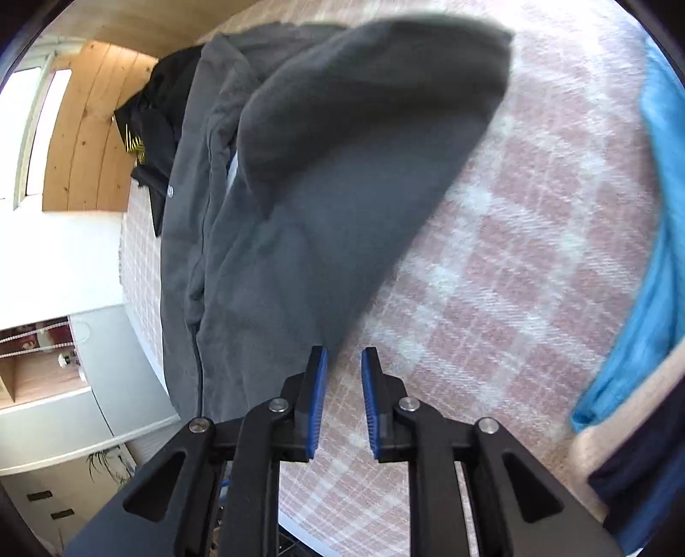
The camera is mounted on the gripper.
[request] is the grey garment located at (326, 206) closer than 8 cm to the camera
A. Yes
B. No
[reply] B.
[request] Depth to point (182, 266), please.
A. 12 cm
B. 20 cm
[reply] B.
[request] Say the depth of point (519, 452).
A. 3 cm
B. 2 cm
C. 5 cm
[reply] C.
